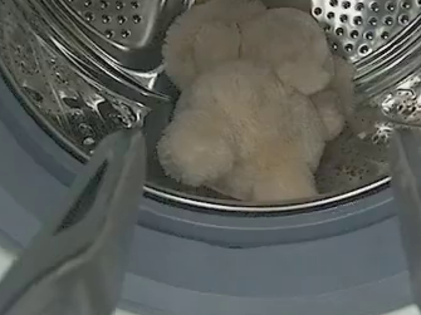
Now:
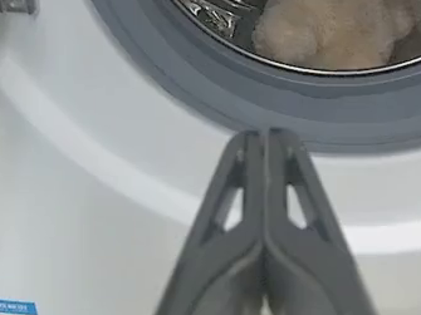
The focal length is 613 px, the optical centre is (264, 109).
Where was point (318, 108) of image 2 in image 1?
[228, 270]
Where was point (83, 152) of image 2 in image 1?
out of view
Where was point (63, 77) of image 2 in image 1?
out of view
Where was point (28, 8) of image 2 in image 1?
out of view
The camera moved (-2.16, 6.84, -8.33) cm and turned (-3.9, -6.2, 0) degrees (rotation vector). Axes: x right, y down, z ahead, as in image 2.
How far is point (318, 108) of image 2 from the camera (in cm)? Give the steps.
Same point in image 1: (228, 270)
Lens distortion: small
Without the rotation = (228, 270) rotated by (3.9, 6.2, 0) degrees = (294, 226)
Parallax in y = 226 − 108 = 118 px
Pixels from centre = 226 − 109 = 117 px
Depth = (focal length × move down − pixels from centre × move ahead) / parallax = (613 × 6.84 − 117 × (-8.33)) / 118 = (4192.92 − (-974.61)) / 118 = 5167.53 / 118 = 43.8 cm
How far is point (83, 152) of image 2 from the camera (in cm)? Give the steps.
Same point in image 1: out of view, so can't triangulate
Depth by eye ≈ 42.4 cm
